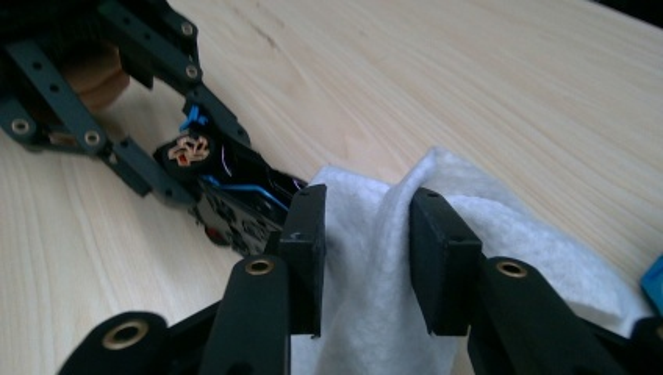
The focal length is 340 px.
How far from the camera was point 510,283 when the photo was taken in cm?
6.2

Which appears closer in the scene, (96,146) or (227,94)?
(96,146)

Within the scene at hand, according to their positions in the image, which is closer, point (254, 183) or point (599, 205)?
point (254, 183)

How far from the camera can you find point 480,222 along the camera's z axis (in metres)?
0.107

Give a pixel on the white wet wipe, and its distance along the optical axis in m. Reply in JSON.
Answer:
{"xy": [407, 264], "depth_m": 0.091}

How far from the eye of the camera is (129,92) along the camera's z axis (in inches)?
10.42

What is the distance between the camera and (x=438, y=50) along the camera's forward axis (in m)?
0.308

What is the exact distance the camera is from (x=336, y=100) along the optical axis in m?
0.261

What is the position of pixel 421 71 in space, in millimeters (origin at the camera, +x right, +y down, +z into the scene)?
(77, -99, 288)

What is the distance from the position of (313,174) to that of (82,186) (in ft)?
0.467

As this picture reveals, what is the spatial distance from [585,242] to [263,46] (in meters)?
0.286

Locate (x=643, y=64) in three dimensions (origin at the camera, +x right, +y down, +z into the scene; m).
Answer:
(0.276, -0.108, 0.299)

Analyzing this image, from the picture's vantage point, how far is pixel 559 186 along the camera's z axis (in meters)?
0.213

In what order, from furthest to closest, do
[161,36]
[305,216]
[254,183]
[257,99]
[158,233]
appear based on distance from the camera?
[257,99], [158,233], [161,36], [254,183], [305,216]

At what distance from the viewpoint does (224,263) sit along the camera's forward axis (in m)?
0.179

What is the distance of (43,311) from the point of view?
161 millimetres

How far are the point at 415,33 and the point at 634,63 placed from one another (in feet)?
0.637

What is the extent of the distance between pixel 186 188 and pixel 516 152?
20.8 centimetres
